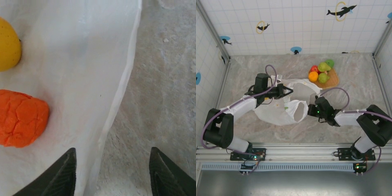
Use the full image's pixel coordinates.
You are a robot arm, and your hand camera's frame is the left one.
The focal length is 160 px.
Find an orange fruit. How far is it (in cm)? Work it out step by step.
Pixel: (14, 118)
Endpoints: (9, 146), (19, 92)
Apparent span = √((19 - 9)² + (146 - 92)²) = 55 px
True span ≈ 5.3 cm
Depth = focal length · true span / apparent span = 160 · 5.3 / 55 = 15.4 cm
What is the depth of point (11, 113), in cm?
14.7
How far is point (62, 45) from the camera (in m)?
0.186
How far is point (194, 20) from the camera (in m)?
0.102
